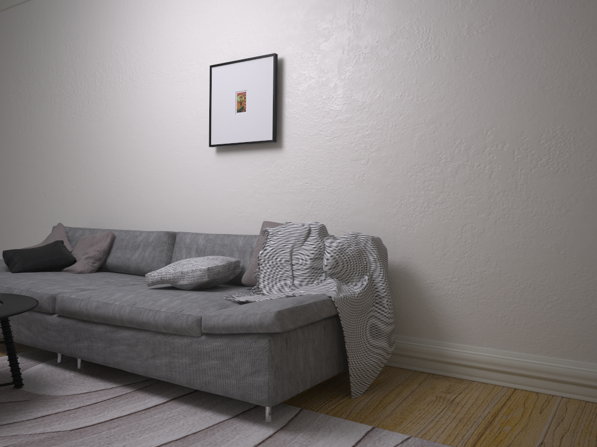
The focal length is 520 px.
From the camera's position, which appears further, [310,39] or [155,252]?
[155,252]

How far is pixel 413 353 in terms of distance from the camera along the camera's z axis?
2894 millimetres

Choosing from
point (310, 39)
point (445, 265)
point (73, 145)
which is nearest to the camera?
point (445, 265)

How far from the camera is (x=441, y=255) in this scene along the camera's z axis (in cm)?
284

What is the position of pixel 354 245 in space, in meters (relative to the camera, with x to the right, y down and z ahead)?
(0.18, 0.12, 2.73)

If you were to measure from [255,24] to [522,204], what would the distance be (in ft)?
7.01

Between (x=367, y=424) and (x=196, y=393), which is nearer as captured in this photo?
(x=367, y=424)

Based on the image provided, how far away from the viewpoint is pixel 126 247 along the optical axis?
3.68 meters

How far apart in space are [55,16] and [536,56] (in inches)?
168

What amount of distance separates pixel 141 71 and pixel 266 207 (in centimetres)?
168

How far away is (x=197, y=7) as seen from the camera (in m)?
3.80

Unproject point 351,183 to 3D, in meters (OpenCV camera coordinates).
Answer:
(0.19, -0.25, 3.13)

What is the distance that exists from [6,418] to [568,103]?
9.47 feet

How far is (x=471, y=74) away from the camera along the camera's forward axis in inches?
108

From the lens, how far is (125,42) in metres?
4.23

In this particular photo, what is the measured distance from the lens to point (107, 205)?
172 inches

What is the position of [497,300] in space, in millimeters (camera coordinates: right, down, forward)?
(924, 395, 2683)

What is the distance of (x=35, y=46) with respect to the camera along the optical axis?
4.93 metres

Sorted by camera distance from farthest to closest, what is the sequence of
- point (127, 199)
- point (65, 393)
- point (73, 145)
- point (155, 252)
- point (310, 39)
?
point (73, 145) > point (127, 199) > point (155, 252) > point (310, 39) > point (65, 393)

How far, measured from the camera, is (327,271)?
259 cm

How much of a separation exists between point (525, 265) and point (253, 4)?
96.3 inches

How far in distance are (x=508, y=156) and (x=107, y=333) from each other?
2.20 metres

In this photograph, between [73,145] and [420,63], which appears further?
[73,145]
